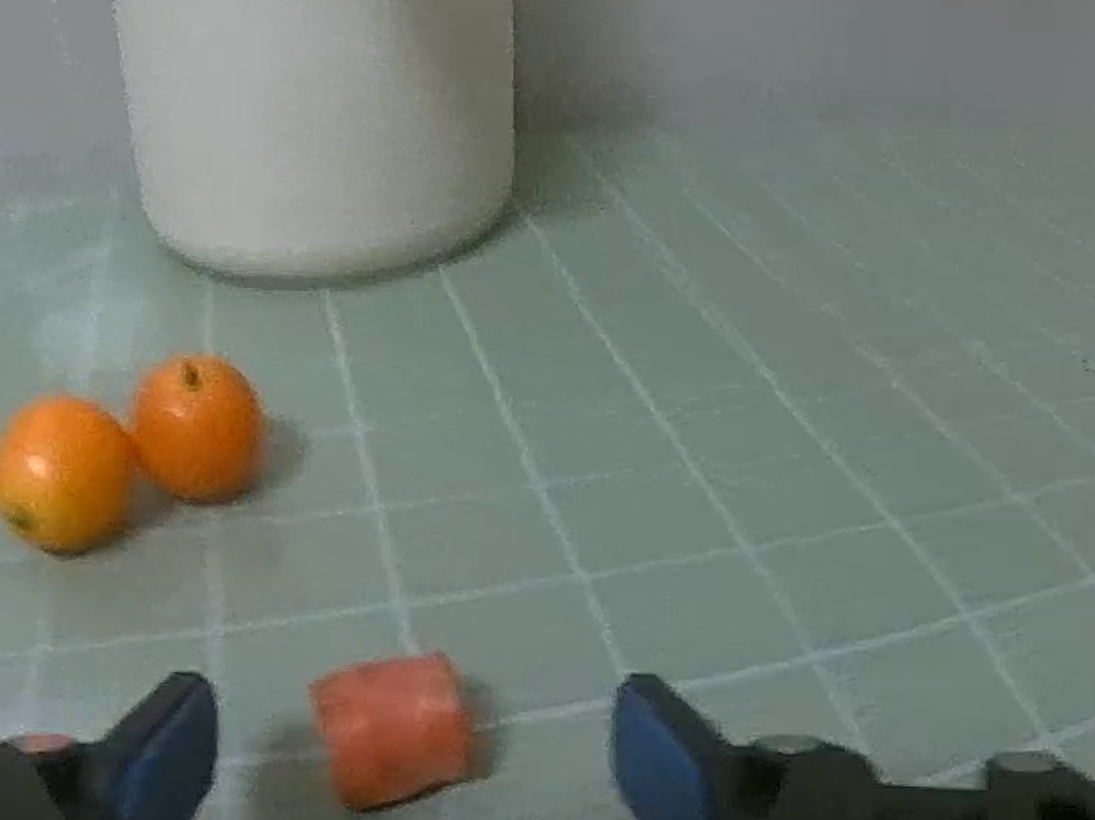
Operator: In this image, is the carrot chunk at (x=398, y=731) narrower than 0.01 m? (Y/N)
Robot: N.
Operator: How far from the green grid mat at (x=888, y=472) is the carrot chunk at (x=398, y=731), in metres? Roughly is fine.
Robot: 0.14 m.
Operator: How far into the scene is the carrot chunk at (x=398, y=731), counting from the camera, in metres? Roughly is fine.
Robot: 0.16 m.
